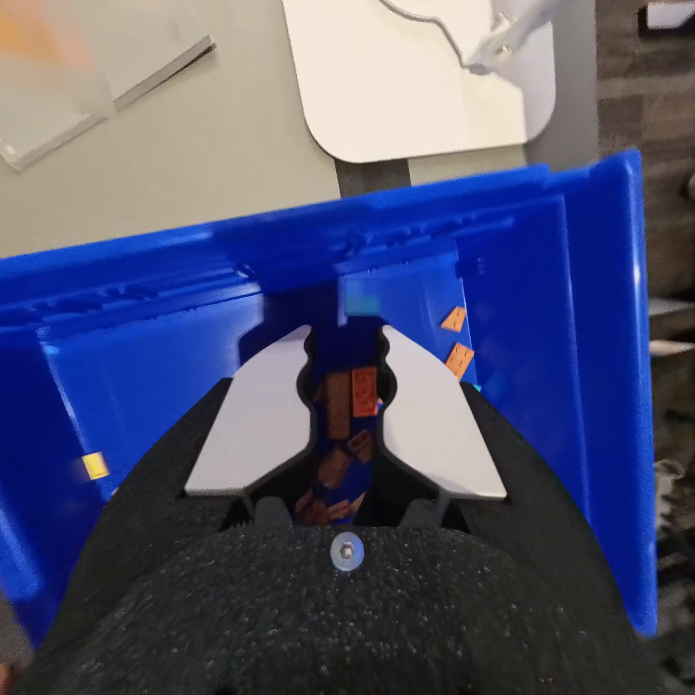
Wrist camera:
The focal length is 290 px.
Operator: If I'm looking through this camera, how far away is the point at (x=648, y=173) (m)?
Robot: 1.123m
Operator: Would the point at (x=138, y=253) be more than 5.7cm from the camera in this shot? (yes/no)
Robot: yes
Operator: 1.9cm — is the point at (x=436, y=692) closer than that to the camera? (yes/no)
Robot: no
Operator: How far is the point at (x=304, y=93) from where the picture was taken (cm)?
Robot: 17.0cm
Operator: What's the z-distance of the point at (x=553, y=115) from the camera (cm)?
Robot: 20.0cm
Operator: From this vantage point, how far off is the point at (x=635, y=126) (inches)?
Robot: 42.6in
